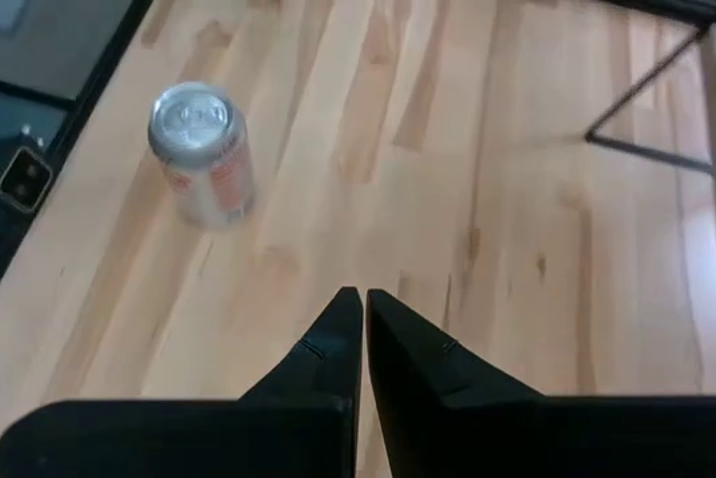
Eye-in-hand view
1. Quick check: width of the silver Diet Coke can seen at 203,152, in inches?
Something like 2.4 in.
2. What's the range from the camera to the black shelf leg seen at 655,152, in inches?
It's roughly 17.8 in from the lens.
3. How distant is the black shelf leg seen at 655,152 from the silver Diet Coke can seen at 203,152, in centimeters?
46.1 cm or so.
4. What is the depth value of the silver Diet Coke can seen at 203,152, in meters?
It's roughly 0.277 m from the lens.
